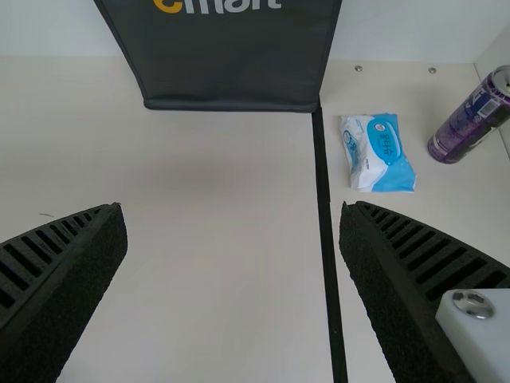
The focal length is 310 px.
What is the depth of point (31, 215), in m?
0.46
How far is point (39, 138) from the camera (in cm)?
51.3
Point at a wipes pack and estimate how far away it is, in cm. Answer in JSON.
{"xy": [381, 169], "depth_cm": 43.8}
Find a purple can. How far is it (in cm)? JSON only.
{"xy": [484, 112], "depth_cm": 39.7}
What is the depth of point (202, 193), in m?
0.47
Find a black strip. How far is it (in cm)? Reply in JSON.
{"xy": [319, 144], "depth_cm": 51.5}
